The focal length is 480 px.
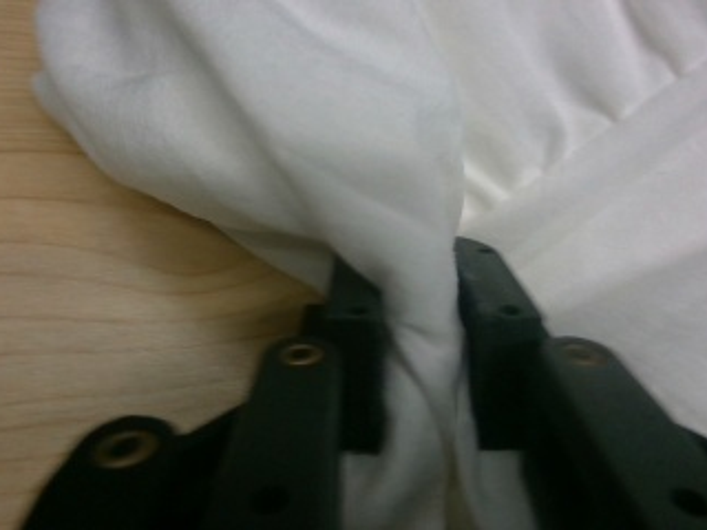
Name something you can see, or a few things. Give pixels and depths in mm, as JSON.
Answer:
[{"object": "cloth", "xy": [233, 133], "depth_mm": 92}]

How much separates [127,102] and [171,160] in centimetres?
1.4

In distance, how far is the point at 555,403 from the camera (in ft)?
0.213

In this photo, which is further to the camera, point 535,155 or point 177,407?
point 535,155

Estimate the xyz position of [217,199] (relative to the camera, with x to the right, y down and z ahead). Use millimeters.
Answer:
(-26, -13, 94)

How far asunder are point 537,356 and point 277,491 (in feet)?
0.146

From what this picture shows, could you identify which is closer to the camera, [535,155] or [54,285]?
[54,285]

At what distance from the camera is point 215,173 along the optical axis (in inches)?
3.60

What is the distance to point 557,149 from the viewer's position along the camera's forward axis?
15.8 cm

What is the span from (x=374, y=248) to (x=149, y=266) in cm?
6.1

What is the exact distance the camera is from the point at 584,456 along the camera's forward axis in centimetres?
5.6

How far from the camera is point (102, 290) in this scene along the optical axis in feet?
0.371

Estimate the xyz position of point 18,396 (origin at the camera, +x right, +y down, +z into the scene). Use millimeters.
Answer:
(-70, 27, 101)

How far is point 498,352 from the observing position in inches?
3.06

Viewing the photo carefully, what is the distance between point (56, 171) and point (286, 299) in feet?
0.228

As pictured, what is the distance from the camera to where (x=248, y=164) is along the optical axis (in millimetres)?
92

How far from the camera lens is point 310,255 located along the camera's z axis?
0.103 meters

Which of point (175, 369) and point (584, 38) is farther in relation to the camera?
point (584, 38)
